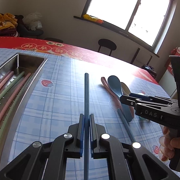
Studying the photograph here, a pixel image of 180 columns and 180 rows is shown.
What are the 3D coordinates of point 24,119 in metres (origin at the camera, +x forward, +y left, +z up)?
(0.133, 0.105, -0.048)

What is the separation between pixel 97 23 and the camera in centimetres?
103.8

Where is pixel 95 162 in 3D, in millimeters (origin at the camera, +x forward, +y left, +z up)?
(122, -9, -107)

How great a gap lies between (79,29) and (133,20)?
86.2cm

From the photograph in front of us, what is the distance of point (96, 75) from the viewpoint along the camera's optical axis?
33.7 centimetres

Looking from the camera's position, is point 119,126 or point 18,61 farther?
point 18,61

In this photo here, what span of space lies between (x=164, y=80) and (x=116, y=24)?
1321 mm

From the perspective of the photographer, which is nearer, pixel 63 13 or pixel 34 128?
pixel 34 128

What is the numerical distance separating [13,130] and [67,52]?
0.39 m

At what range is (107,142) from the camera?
0.07 meters

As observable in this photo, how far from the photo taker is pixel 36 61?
0.738ft

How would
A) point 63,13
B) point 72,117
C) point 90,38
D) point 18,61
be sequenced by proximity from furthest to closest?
point 90,38
point 63,13
point 18,61
point 72,117

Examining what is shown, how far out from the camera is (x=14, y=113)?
0.10m

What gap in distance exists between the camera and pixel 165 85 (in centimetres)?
151.0

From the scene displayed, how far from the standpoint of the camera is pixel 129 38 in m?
1.23

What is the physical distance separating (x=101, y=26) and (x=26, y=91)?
1.26 meters

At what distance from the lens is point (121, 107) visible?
0.24 metres

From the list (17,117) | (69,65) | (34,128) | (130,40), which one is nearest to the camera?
(17,117)

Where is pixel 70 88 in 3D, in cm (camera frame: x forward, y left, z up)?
(23.6, 4.5, 0.3)

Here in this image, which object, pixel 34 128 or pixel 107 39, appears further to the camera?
pixel 107 39

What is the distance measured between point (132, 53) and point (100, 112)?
57.81 inches

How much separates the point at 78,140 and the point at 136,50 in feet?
5.30

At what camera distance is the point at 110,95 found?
270 millimetres
